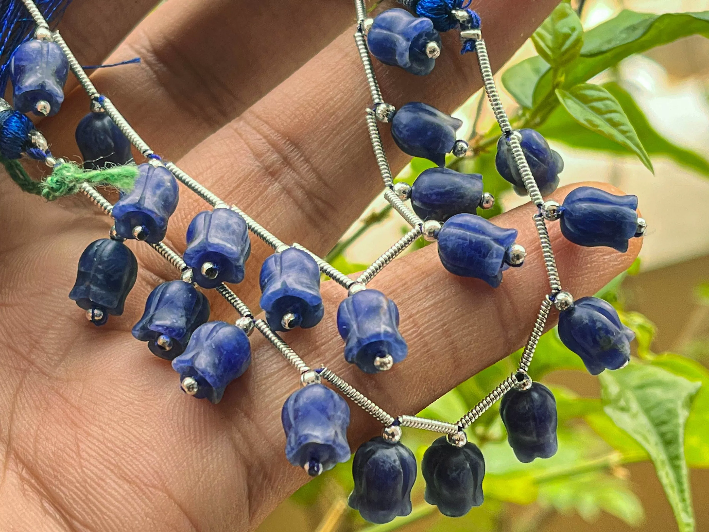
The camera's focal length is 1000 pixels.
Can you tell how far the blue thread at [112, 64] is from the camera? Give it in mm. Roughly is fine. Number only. 197
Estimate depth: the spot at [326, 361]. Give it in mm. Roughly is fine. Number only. 168
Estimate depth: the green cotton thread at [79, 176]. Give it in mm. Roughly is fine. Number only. 169
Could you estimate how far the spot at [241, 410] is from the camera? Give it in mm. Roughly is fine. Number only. 165
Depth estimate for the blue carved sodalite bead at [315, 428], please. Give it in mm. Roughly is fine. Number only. 151
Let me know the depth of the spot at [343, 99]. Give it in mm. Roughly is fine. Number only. 189
